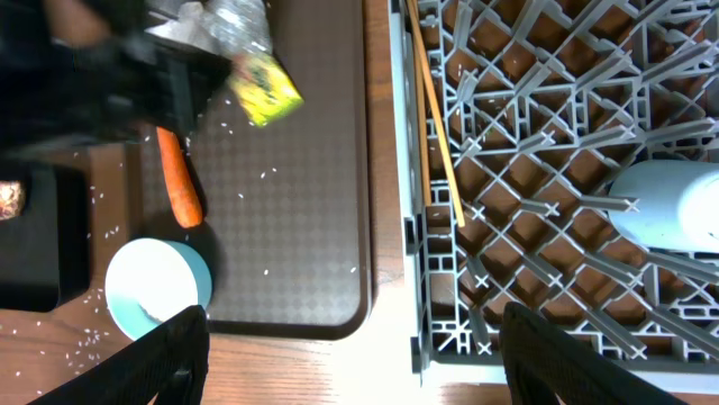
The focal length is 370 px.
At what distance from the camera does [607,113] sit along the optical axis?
0.328m

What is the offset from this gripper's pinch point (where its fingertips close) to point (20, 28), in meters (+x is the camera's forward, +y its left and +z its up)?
(0.105, 0.185, 0.130)

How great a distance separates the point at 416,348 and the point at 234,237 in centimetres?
24.2

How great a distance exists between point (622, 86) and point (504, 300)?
0.225 meters

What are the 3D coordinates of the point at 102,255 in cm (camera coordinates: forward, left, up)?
(46.7, 32.7, -7.1)

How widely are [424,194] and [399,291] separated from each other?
10.9cm

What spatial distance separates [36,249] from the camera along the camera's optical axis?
487 mm

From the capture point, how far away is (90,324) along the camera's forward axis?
476 millimetres

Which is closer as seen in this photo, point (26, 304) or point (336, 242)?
point (336, 242)

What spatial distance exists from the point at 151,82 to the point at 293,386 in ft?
1.129

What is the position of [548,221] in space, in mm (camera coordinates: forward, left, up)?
(339, -180, -19)

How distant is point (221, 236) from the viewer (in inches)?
16.80

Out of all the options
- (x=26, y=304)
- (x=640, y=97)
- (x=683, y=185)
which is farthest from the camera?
(x=26, y=304)

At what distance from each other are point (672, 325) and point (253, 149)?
434 mm

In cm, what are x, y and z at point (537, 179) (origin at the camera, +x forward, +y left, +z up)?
(34.8, -17.4, 2.0)

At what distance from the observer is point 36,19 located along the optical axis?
0.205 m

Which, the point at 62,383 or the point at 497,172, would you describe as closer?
the point at 497,172

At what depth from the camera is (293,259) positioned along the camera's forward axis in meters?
0.408

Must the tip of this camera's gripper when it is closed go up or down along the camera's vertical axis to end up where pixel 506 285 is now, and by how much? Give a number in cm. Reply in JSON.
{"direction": "down", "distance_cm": 4.6}

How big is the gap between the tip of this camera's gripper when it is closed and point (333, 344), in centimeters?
33.3

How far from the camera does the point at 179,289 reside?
43.3cm

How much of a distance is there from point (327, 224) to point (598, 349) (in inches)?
11.25

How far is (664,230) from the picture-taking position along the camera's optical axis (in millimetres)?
255

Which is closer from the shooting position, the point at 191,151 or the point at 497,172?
the point at 497,172

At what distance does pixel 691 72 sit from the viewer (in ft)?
1.017

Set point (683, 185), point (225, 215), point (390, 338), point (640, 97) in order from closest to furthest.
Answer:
1. point (683, 185)
2. point (640, 97)
3. point (390, 338)
4. point (225, 215)

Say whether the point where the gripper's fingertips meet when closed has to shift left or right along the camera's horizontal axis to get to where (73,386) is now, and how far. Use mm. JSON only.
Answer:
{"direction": "left", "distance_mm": 48}
